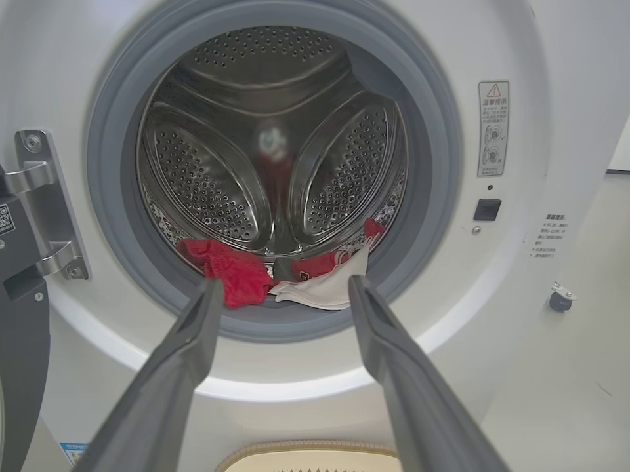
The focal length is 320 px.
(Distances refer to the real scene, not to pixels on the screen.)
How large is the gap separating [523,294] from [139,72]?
1.294 feet

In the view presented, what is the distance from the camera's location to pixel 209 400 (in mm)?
354

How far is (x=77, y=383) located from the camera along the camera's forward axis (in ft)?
1.054

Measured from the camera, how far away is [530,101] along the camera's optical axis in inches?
10.41

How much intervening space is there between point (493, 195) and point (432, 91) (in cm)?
10.7

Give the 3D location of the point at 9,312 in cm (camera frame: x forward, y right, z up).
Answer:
(21.4, -23.5, -5.9)

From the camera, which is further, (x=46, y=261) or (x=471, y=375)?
(x=471, y=375)

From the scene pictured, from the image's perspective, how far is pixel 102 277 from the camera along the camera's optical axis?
0.955 feet

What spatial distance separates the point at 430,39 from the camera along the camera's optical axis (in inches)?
9.62

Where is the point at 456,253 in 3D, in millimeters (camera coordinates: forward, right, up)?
(319, 133, -17)

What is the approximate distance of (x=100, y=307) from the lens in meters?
0.305

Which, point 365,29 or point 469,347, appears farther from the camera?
point 469,347

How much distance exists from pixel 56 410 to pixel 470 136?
1.744ft

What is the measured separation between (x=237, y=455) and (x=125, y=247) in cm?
30.2

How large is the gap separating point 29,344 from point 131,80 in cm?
23.0

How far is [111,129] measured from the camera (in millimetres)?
240

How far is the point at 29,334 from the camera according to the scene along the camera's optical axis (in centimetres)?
23.2

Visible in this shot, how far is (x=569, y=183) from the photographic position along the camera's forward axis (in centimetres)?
28.5

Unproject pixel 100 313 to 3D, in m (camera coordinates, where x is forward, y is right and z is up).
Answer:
(0.307, -0.225, -0.081)

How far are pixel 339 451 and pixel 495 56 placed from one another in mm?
469
